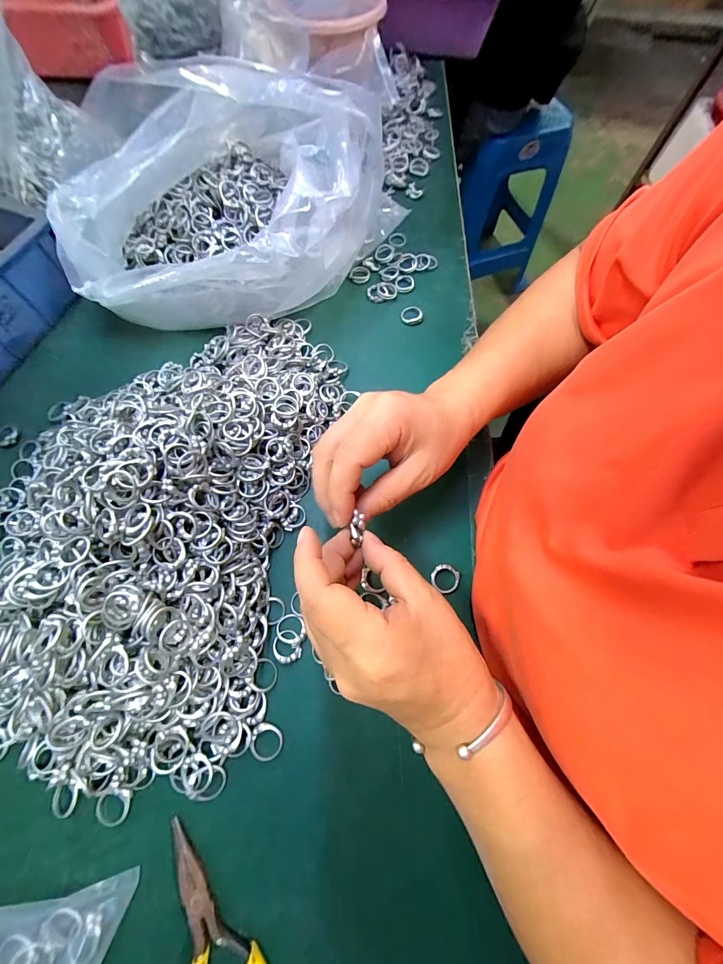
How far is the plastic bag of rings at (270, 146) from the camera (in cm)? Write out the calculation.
Edge pixels: (47, 209), (405, 212)
Actual size ≈ 33.8 cm
Size in the image = √((405 − 47)² + (212 − 209)²) = 358 px
Focal length ≈ 360 px
Depth = focal length × actual size / size in the image = 360 × 33.8 / 358 = 34.0 cm
